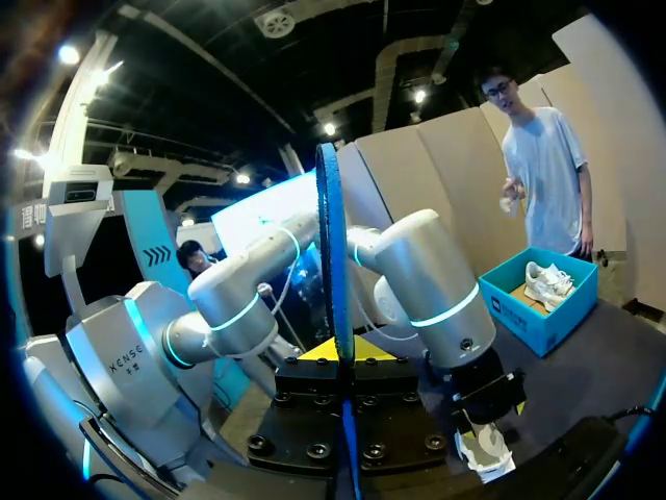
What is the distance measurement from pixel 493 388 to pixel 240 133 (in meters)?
4.486

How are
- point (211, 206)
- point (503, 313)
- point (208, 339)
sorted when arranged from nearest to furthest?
point (208, 339), point (503, 313), point (211, 206)

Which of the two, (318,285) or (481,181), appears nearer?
(481,181)

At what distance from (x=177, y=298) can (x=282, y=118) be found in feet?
13.434

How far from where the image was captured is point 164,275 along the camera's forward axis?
1795 mm

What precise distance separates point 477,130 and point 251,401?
383.6 cm

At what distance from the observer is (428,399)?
486mm

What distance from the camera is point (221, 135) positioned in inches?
118.10

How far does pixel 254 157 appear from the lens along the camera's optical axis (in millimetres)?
4090

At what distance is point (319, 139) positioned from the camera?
4223 millimetres

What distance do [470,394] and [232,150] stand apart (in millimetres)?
4744

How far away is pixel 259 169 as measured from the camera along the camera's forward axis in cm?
414.4

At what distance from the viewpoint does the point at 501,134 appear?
1590mm

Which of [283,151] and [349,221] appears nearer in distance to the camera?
[349,221]

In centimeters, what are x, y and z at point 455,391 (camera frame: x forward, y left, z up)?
(22.5, -14.3, -17.9)

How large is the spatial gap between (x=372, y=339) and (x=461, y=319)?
0.808 meters

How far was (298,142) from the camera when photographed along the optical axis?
420.9 cm

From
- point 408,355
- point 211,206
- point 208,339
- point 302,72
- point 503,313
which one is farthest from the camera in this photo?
point 211,206

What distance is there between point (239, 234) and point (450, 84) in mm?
5099

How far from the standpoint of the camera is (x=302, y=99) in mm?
3152

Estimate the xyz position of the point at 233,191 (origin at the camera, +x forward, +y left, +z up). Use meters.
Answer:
(4.030, 2.409, 1.373)

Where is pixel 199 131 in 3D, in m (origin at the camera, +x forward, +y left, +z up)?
(2.578, 2.472, 2.070)
